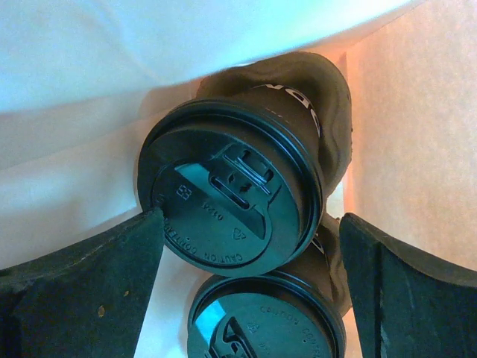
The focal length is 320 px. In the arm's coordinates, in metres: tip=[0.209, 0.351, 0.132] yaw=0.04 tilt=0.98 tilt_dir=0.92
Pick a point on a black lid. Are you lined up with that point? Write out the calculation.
Black lid: at (228, 171)
Spot straight below the gripper: (250, 215)
Offset right in the picture ~ -0.014 m
Offset up in the picture ~ 0.024 m
Picture right, in the arm's axes = (cos(yaw), sin(yaw)) = (cos(0.04), sin(0.04)) = (0.999, 0.040)
Picture up, in the arm's axes = (-sin(yaw), cos(yaw)) = (-0.040, 0.999)
Move = offset right * picture right + offset up * picture up = -0.014 * (0.999, 0.040) + 0.024 * (-0.040, 0.999) = (-0.015, 0.023) m
New position = tip + move = (0.209, 0.351) + (-0.015, 0.023) = (0.194, 0.374) m
Distance to move = sqrt((-0.015)**2 + 0.023**2) = 0.027 m
Lined up (within 0.02 m)? 0.027 >= 0.02, so no
